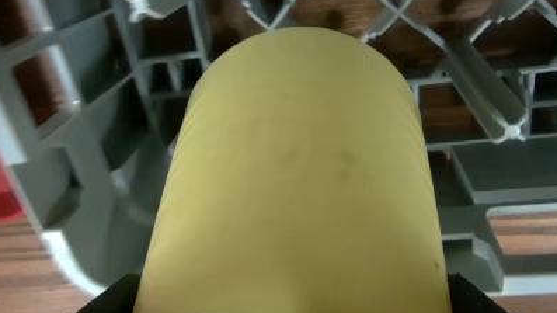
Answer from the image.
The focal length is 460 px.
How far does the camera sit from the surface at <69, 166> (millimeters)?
183 millimeters
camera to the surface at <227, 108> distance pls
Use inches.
4.0 inches
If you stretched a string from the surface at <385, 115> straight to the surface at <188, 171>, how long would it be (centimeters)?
4.6 centimeters
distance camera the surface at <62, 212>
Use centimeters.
17.7 centimeters
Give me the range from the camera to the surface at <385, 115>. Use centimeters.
10.4 centimeters
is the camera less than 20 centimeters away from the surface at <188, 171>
Yes
